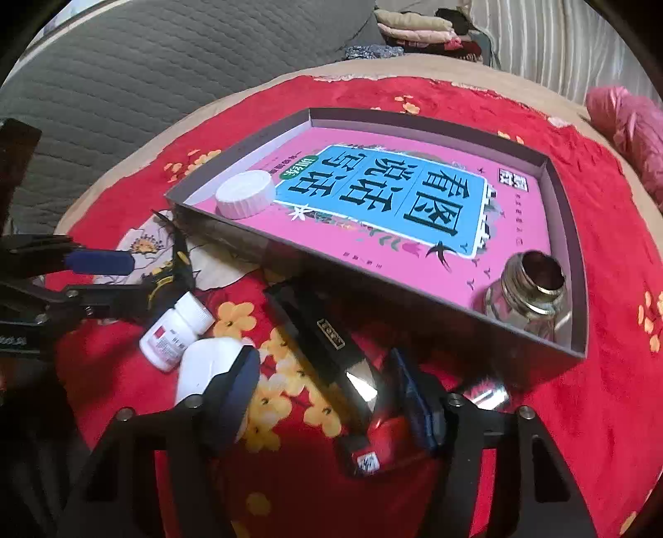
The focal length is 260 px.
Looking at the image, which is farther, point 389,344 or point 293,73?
point 293,73

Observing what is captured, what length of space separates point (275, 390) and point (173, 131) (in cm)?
66.9

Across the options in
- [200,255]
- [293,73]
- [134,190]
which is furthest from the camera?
[293,73]

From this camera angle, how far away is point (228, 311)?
148mm

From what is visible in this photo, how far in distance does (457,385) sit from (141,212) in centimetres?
34.4

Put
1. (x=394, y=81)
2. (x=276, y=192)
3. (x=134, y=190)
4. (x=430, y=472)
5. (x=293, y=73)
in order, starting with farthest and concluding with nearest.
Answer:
(x=293, y=73) → (x=394, y=81) → (x=134, y=190) → (x=276, y=192) → (x=430, y=472)

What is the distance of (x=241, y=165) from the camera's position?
9.54 inches

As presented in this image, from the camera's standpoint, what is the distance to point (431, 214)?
16.3cm

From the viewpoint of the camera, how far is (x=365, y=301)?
122mm

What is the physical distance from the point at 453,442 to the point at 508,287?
0.073m

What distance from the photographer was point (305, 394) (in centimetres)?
11.4

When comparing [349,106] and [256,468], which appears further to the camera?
[349,106]

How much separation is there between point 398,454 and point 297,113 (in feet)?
1.157

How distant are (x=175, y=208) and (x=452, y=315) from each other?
0.217m

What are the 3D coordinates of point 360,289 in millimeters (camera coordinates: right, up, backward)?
(15, -3, -115)

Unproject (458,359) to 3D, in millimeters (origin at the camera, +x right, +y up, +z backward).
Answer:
(64, -37, -109)

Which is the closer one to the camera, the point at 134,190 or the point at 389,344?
the point at 389,344

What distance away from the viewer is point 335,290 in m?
0.131

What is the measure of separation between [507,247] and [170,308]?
0.710ft

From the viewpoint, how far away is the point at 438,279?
5.17 inches

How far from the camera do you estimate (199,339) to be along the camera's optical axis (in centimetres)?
13.8

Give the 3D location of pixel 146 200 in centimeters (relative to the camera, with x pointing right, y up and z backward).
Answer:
(-23.2, 10.8, -25.6)

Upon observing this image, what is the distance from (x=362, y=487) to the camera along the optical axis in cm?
8.4
